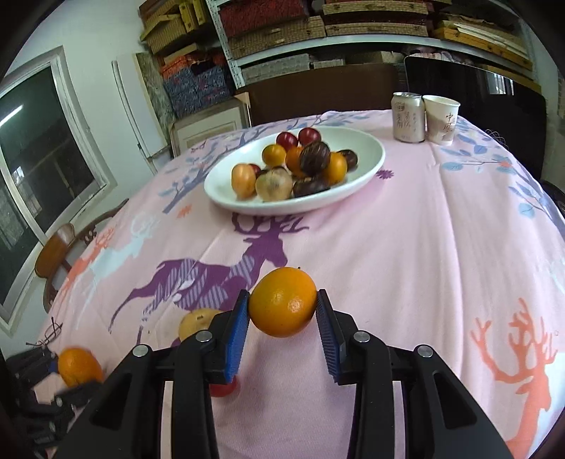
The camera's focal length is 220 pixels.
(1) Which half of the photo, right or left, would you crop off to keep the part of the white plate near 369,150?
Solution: left
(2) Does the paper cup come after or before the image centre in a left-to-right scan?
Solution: after
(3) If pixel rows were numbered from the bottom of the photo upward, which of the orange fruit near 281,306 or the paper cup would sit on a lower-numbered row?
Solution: the orange fruit
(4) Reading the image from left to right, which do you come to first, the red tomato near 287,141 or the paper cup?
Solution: the red tomato
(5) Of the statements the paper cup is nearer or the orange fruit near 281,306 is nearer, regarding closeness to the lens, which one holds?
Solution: the orange fruit is nearer
